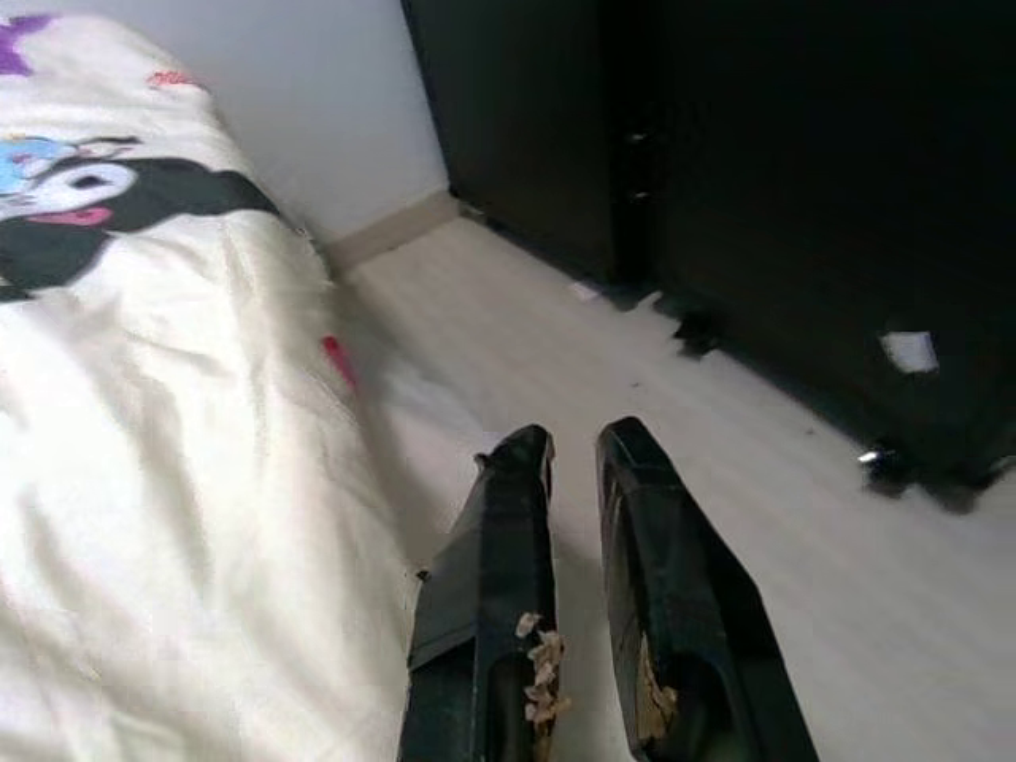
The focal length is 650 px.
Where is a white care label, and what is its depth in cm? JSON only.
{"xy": [908, 348], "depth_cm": 57.9}
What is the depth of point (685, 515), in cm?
7.6
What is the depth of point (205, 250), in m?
0.33
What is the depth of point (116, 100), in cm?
54.2
